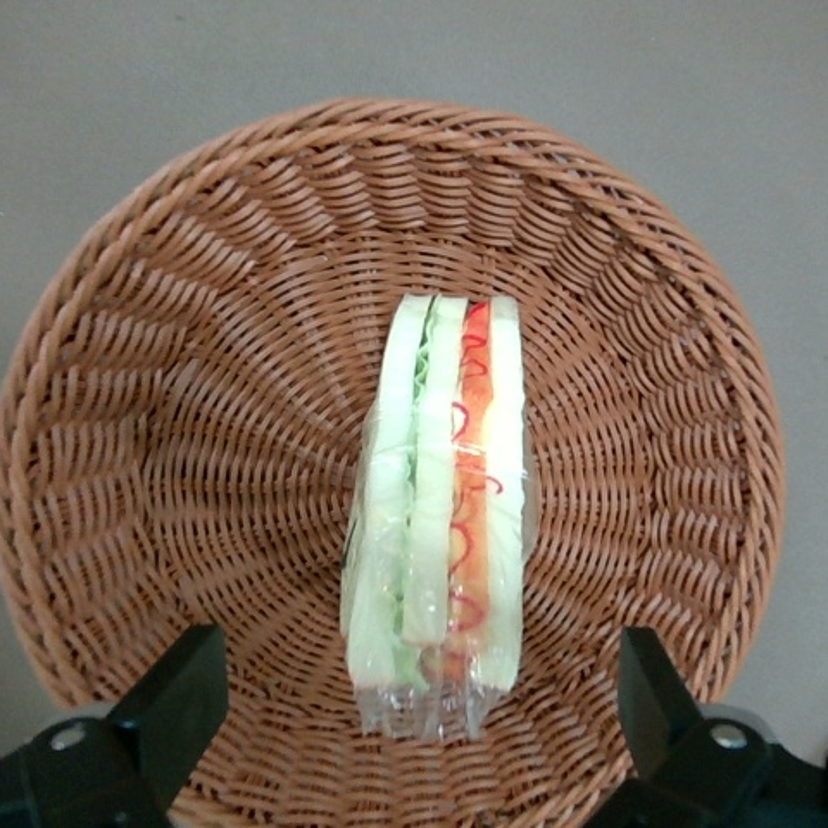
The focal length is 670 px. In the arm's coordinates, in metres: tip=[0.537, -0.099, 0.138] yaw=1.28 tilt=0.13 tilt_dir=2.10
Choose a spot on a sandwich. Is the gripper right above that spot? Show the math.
Sandwich: at (444, 511)
Where the gripper would land: (426, 612)
Offset right in the picture ≈ 0.007 m
Offset up in the picture ≈ 0.023 m
Picture right, in the arm's axes = (cos(yaw), sin(yaw)) = (cos(1.28), sin(1.28)) = (0.287, 0.958)
Picture up, in the arm's axes = (-sin(yaw), cos(yaw)) = (-0.958, 0.287)
Move = offset right * picture right + offset up * picture up = 0.007 * (0.287, 0.958) + 0.023 * (-0.958, 0.287) = (-0.020, 0.013) m
Goal = tip + move = (0.537, -0.099) + (-0.020, 0.013) = (0.517, -0.086) m
Length of the move = sqrt((-0.020)^2 + 0.013^2) = 0.024 m
Lined up (within 0.02 m)? 0.024 >= 0.02, so no
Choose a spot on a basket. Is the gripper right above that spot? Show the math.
Basket: at (147, 432)
Where the gripper would land: (426, 612)
Offset right in the picture ≈ -0.114 m
Offset up in the picture ≈ 0.042 m
Picture right, in the arm's axes = (cos(yaw), sin(yaw)) = (cos(1.28), sin(1.28)) = (0.287, 0.958)
Picture up, in the arm's axes = (-sin(yaw), cos(yaw)) = (-0.958, 0.287)
Move = offset right * picture right + offset up * picture up = -0.114 * (0.287, 0.958) + 0.042 * (-0.958, 0.287) = (-0.073, -0.097) m
Goal = tip + move = (0.537, -0.099) + (-0.073, -0.097) = (0.464, -0.196) m
Length of the move = sqrt((-0.073)^2 + (-0.097)^2) = 0.121 m
Lined up (within 0.02 m)? 0.121 >= 0.02, so no
